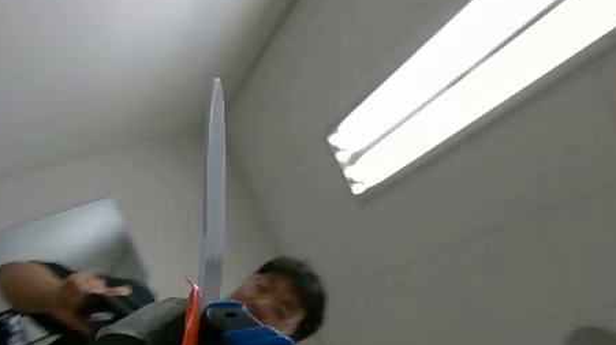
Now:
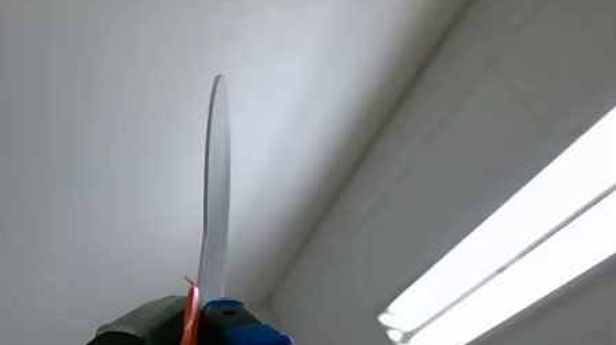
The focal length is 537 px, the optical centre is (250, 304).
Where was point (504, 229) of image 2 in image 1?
[461, 36]
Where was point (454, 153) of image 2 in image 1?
out of view
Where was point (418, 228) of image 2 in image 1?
[376, 36]
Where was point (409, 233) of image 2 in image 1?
[366, 43]
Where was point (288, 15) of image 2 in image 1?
out of view
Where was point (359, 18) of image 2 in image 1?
out of view
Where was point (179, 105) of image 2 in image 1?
out of view
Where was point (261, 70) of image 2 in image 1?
out of view
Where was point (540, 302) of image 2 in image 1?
[485, 117]
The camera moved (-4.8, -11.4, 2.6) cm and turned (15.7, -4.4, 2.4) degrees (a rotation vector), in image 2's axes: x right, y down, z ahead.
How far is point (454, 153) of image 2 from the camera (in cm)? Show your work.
In image 1: out of view, so can't triangulate
Depth ≈ 136.8 cm
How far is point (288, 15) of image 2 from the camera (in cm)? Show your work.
In image 1: out of view, so can't triangulate
Depth ≈ 109.4 cm
